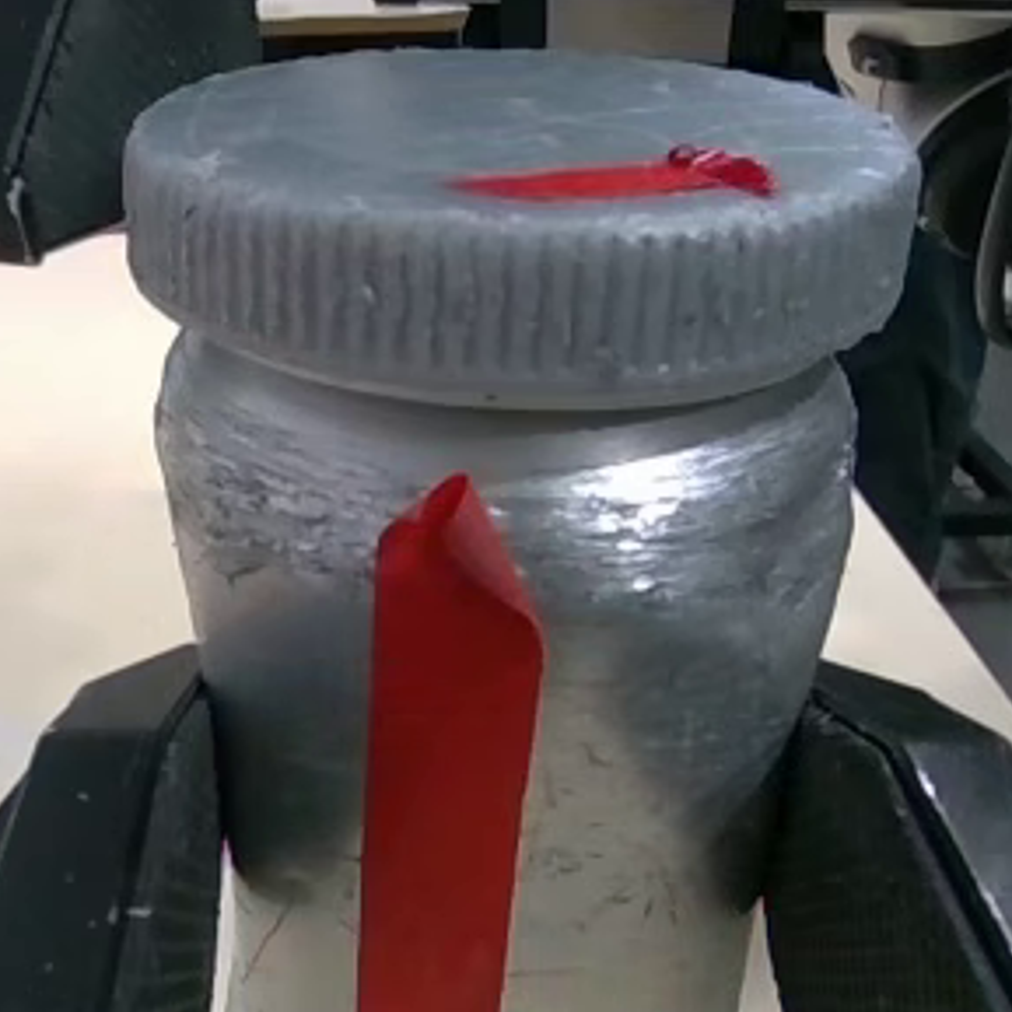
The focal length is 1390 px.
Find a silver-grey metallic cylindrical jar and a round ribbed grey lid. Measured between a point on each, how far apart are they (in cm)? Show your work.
Silver-grey metallic cylindrical jar: pixel (432, 271), depth ≈ 6.6 cm
Round ribbed grey lid: pixel (306, 232), depth ≈ 6.7 cm
Gap in the image plane ≈ 0.6 cm
Depth gap = 6.7 - 6.6 = 0.1 cm
Straight-line distance = sqrt(gap in the image plane^2 + depth gap^2) = sqrt(0.6^2 + 0.1^2) = 0.6 cm
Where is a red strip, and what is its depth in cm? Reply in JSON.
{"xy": [453, 621], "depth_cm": 7.3}
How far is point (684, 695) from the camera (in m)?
0.077
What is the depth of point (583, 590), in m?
0.073
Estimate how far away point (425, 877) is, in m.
0.081
